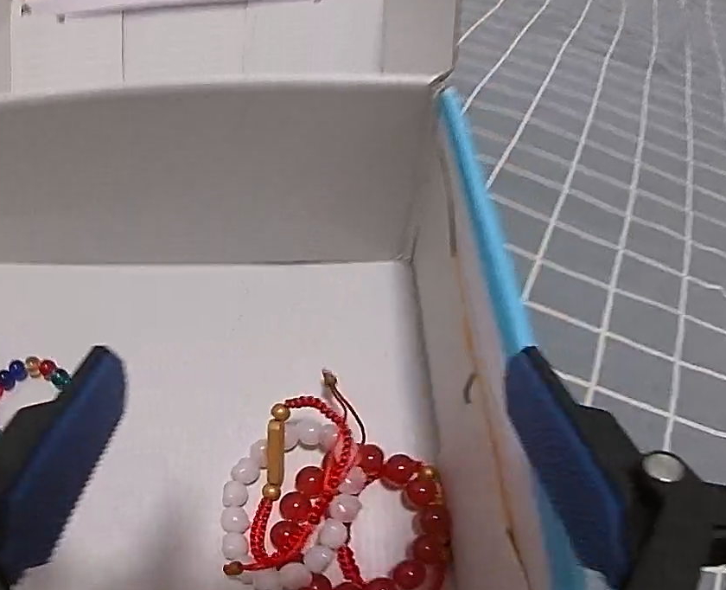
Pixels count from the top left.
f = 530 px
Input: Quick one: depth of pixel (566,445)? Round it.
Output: 9 cm
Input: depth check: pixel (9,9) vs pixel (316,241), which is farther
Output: Pixel (9,9)
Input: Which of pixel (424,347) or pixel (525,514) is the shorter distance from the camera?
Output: Pixel (525,514)
